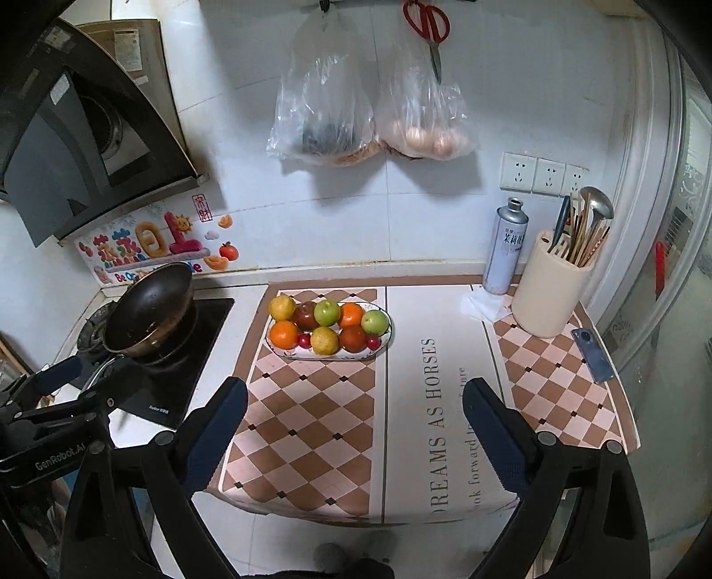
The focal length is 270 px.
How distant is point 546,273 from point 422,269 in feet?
1.08

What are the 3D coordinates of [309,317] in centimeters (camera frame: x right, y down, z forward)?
(-9.5, 3.1, 57.9)

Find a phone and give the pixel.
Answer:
(593, 356)

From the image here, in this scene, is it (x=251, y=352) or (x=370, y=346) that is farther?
(x=251, y=352)

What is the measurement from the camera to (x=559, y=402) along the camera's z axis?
0.41m

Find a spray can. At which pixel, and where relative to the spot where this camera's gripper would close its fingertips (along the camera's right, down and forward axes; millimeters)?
(506, 247), offset (342, -160, 415)

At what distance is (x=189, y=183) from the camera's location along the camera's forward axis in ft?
1.54

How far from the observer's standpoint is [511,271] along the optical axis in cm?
58.4

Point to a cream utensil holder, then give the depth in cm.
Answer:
(552, 289), 44.4 cm

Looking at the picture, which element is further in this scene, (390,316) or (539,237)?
(390,316)

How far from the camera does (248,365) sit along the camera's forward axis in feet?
1.85

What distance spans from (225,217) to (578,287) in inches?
32.70

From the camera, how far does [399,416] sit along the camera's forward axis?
0.46m

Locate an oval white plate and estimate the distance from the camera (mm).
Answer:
[387,339], 555 mm

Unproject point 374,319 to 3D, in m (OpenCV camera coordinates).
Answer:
(0.040, 0.032, 0.540)

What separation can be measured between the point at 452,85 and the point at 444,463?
24.90 inches

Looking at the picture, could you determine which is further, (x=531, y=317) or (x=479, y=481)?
(x=531, y=317)

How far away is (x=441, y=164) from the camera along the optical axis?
513mm

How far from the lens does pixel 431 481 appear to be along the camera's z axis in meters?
0.36

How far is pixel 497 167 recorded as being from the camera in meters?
0.50

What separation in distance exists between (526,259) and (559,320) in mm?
234
